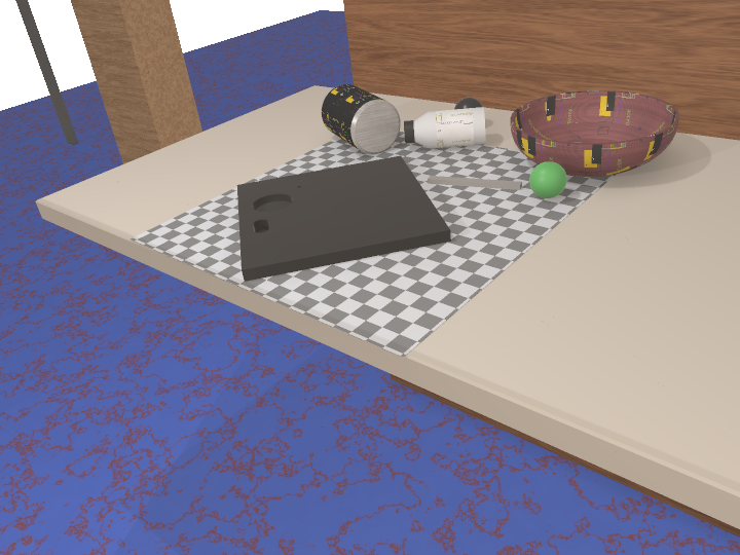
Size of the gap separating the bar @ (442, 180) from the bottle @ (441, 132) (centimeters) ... 9 cm
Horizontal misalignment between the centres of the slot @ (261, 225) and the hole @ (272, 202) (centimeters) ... 6 cm
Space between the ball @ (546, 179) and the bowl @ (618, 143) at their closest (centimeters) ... 1 cm
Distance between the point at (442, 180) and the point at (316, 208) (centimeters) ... 16 cm
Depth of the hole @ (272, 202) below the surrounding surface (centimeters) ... 1 cm
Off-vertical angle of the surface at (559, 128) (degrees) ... 48 degrees
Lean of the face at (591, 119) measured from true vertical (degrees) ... 40 degrees
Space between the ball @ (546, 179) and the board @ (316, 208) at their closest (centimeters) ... 11 cm
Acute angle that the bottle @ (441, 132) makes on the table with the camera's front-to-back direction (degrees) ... 82 degrees
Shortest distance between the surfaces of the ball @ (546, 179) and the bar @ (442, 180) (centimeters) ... 2 cm
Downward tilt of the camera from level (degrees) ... 31 degrees
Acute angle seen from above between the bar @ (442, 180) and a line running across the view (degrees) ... 24 degrees
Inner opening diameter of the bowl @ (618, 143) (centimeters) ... 18 cm
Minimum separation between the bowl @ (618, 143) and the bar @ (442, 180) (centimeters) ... 3 cm
